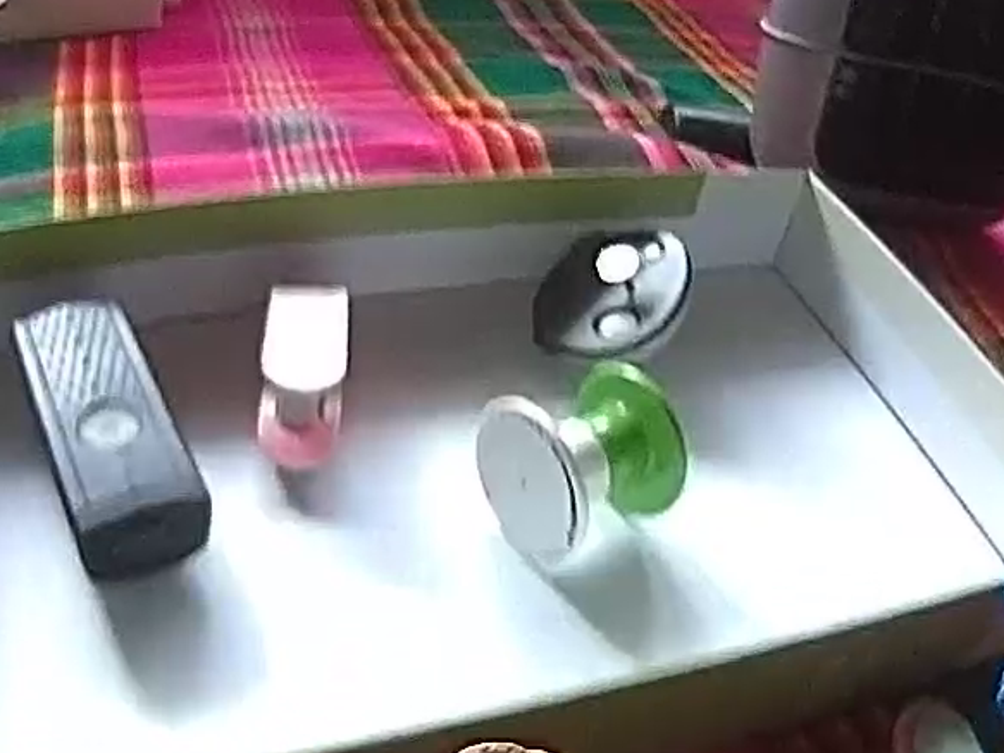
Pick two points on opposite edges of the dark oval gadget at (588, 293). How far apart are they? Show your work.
Real size ~ 4.0 cm
Edges: (534, 293), (687, 293)
Apparent size = 687 - 534 = 153 px
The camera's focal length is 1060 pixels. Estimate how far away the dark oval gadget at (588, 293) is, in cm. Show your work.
Depth = focal length * real size / apparent size = 1060 * 4.0 / 153 = 27.7 cm
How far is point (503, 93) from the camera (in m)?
0.376
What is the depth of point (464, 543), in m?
0.220
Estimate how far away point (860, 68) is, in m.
0.301
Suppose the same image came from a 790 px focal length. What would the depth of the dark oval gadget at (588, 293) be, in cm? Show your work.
Depth = focal length * real size / apparent size = 790 * 4.0 / 153 = 20.7 cm
